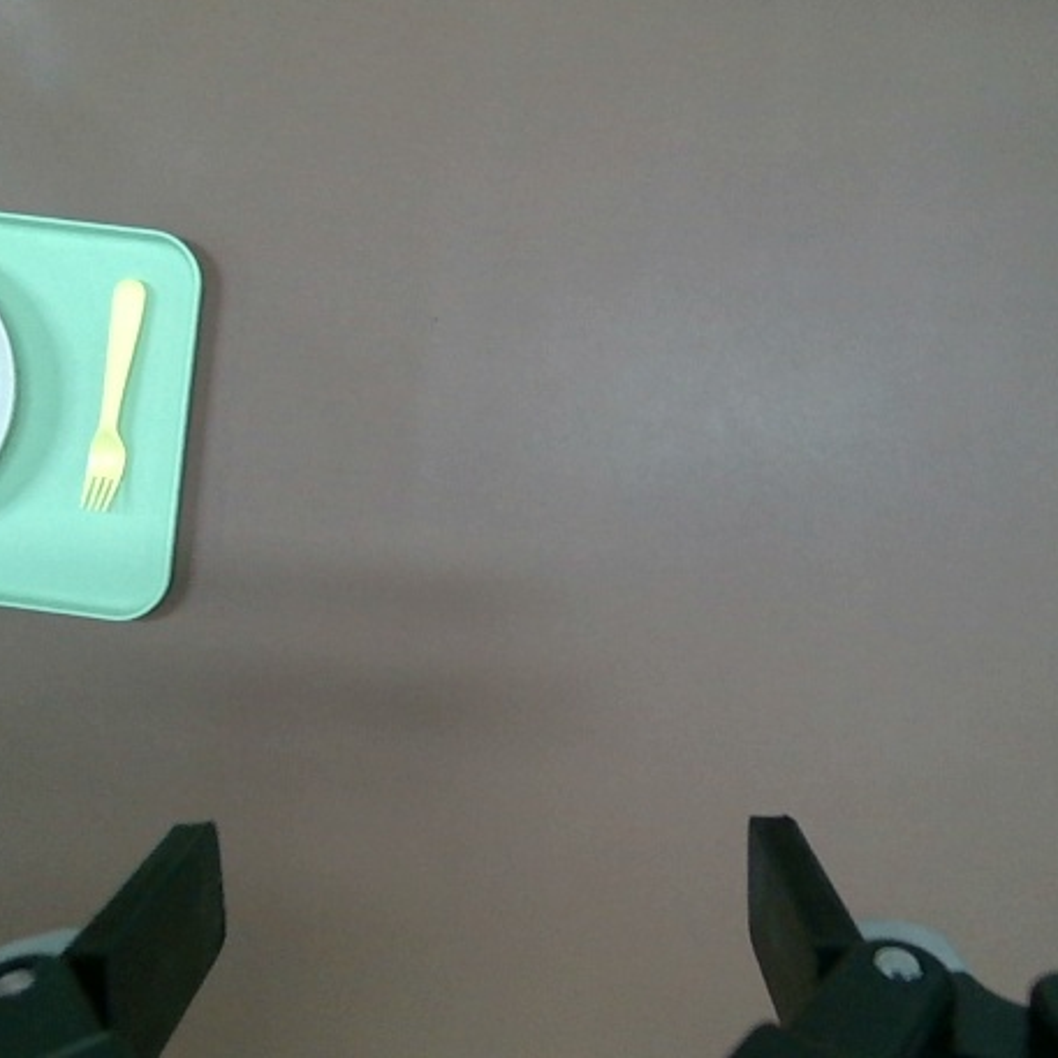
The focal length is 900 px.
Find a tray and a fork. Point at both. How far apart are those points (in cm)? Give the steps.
Tray: at (12, 547), depth ≈ 61.6 cm
Fork: at (109, 454), depth ≈ 61.2 cm
Gap across the image ≈ 9.5 cm
Depth gap = 61.6 − 61.2 = 0.4 cm
Distance = √(gap across the image² + depth gap²) = √(9.5² + 0.4²) = 9.5 cm
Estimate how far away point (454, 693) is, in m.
0.616
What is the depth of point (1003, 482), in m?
0.602
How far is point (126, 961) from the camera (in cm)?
11.5
